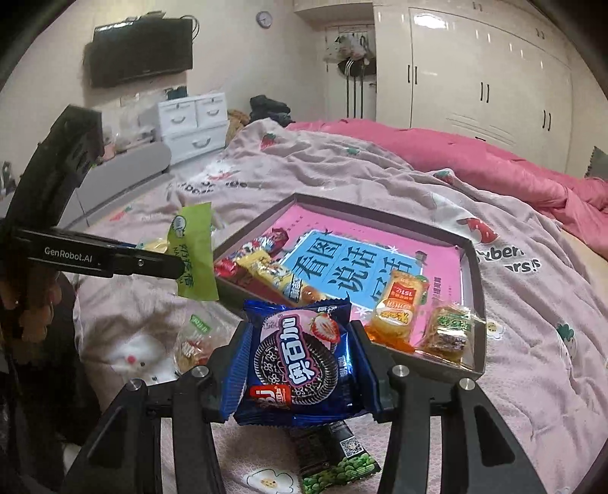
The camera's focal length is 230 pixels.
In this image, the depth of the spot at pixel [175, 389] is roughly 6.3 cm.
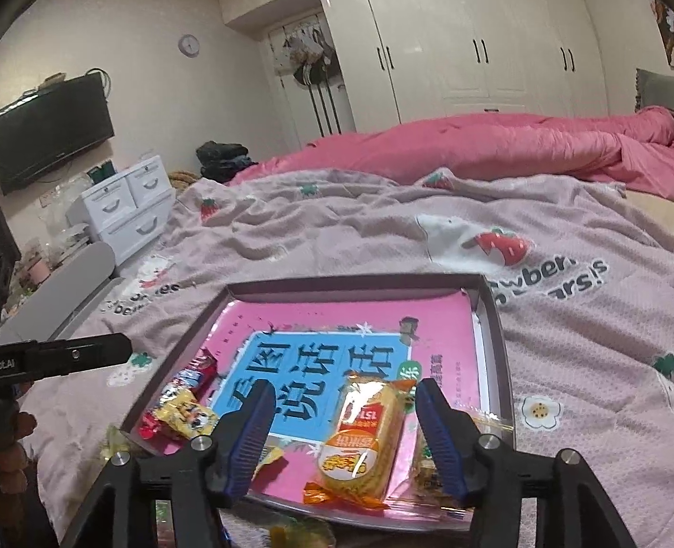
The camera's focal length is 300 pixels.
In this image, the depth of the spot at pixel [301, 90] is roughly 283.8 cm.
